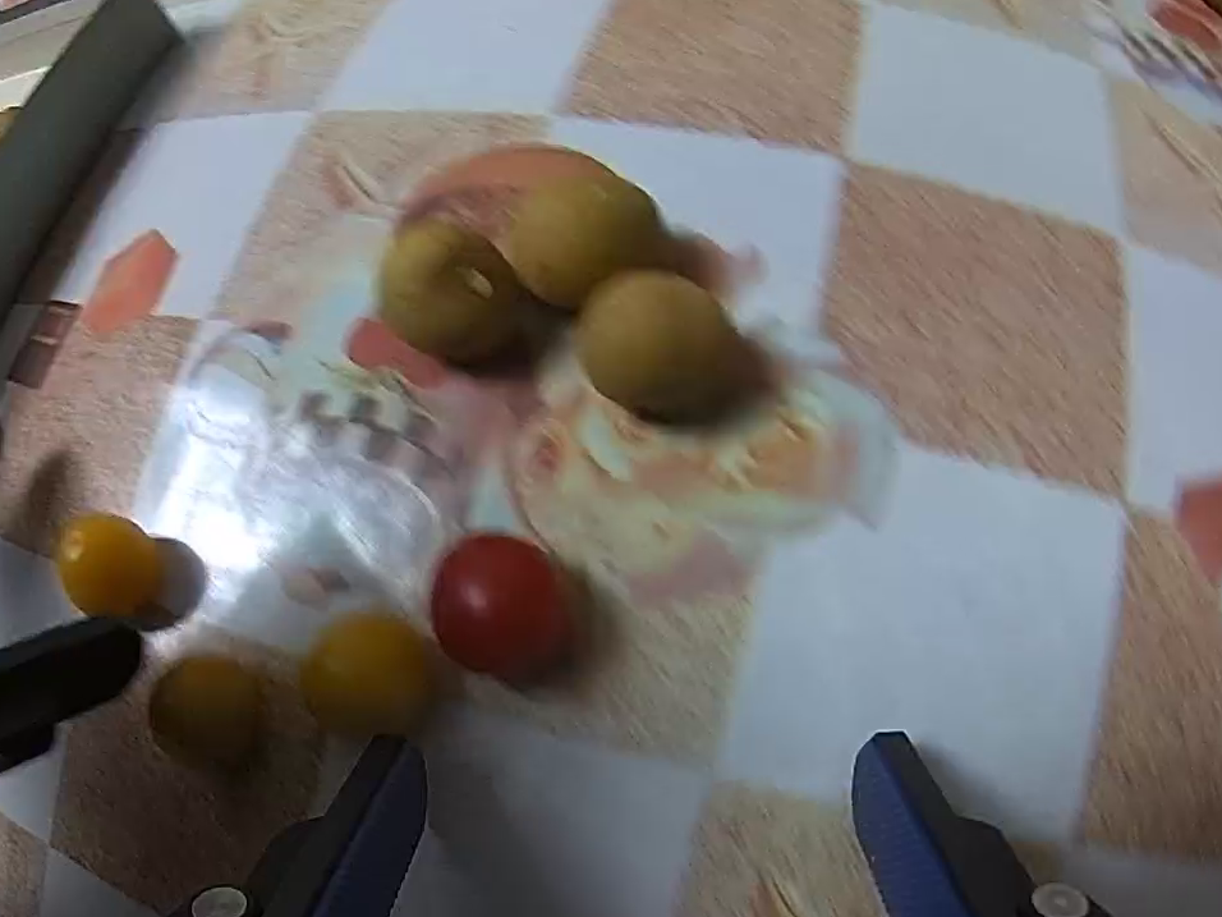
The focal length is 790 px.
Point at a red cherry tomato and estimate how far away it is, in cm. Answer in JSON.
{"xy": [496, 601], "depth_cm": 11.6}
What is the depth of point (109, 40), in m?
0.163
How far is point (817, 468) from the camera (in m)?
0.135
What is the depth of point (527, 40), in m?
0.169
